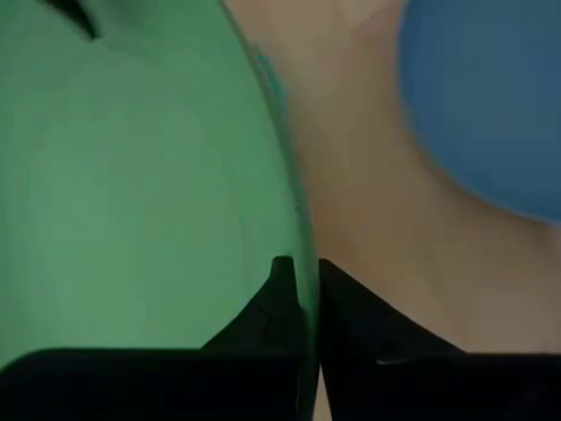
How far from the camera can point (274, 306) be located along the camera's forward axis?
74 millimetres

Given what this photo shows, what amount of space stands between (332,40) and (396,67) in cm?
5.2

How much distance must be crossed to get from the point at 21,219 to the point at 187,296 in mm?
107

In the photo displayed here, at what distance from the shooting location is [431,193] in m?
0.246

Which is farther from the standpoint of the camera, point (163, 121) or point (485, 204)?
point (485, 204)

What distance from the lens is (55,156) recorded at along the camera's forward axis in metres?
0.173

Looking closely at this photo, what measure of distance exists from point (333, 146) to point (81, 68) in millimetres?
168

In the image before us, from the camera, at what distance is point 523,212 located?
0.703 ft

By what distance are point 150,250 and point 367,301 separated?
0.342 feet

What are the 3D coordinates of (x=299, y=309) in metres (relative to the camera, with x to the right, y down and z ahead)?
(0.004, 0.019, 0.074)

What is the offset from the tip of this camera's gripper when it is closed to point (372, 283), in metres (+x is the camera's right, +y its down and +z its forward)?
(0.054, 0.030, 0.151)

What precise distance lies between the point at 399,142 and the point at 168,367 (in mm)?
244

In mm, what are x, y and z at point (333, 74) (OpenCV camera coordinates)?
(38, -97, 271)

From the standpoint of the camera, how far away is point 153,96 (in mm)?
135

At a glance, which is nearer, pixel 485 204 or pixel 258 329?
pixel 258 329

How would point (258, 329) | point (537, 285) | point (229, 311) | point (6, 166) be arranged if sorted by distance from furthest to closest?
point (537, 285), point (6, 166), point (229, 311), point (258, 329)

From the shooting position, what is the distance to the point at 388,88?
0.839 feet

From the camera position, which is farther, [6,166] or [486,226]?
[486,226]

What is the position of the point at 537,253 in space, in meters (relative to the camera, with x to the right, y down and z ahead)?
(0.154, 0.026, 0.225)

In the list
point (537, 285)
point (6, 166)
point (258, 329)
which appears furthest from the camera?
point (537, 285)

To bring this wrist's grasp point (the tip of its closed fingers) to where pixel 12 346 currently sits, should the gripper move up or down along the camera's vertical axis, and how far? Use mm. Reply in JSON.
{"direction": "down", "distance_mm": 48}

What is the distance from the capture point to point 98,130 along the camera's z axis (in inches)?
6.17

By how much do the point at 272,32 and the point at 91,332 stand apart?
24.0cm

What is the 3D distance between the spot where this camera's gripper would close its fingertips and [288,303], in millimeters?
35

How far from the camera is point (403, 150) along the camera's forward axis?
0.252 metres

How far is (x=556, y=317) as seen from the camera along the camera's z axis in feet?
0.732

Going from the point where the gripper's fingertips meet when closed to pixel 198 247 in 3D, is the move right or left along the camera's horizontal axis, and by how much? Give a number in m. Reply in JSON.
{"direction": "left", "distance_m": 0.039}
